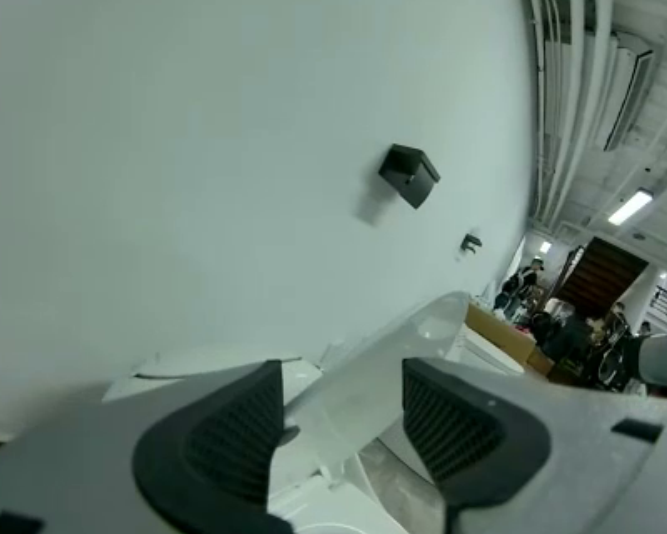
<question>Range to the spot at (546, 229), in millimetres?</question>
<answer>3937mm or so.</answer>
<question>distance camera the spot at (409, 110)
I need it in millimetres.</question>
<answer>Its depth is about 627mm.</answer>
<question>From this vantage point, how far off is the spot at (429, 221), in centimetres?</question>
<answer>The depth is 102cm.</answer>
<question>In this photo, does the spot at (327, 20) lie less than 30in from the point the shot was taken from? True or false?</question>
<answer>True</answer>
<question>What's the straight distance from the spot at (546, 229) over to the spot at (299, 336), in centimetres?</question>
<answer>Somewhere around 535cm.</answer>
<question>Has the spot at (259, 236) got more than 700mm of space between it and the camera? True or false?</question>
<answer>False</answer>
